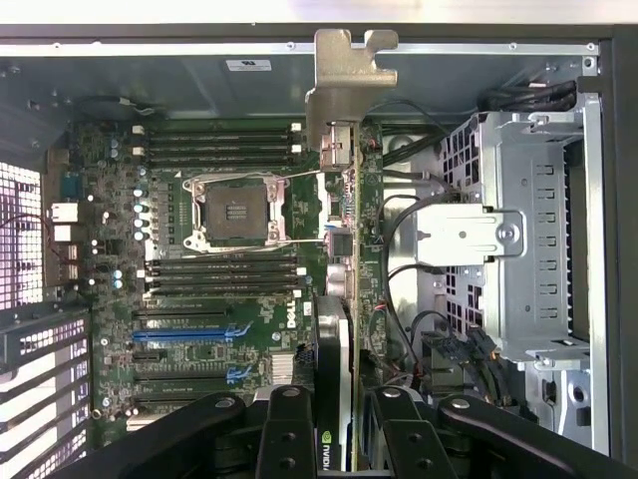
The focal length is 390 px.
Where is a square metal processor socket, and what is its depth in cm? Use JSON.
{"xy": [235, 209], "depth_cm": 37.9}
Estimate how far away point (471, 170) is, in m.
0.333
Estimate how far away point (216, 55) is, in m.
0.237
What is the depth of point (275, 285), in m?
0.379
